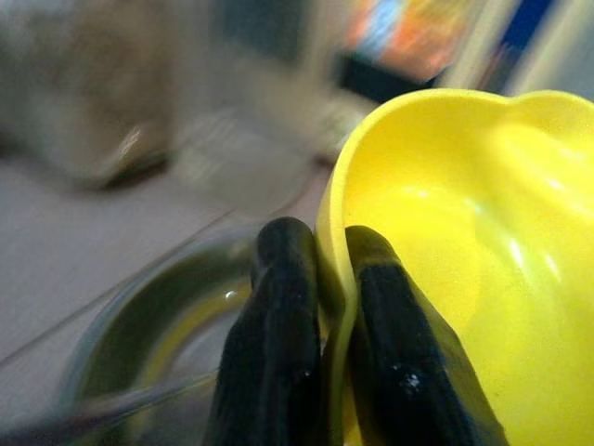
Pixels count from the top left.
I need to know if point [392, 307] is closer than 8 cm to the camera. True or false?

true

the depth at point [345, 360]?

6.7 cm

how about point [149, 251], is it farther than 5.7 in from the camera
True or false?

true

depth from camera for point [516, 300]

14.4 cm

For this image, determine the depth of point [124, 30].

16.8 cm

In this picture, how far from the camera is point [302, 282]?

6.6 cm

